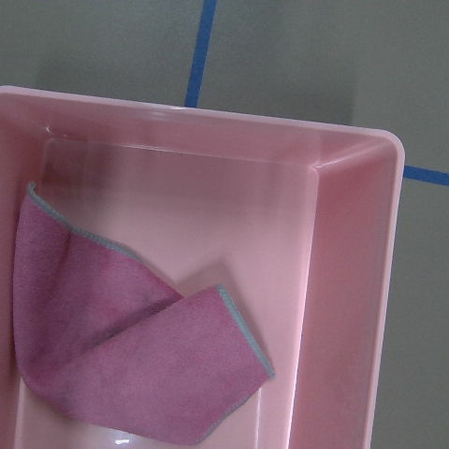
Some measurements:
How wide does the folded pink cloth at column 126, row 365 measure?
about 4.8 inches
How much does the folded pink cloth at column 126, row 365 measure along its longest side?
about 7.8 inches
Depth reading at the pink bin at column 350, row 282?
about 11.4 inches
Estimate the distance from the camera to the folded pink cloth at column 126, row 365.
about 12.5 inches
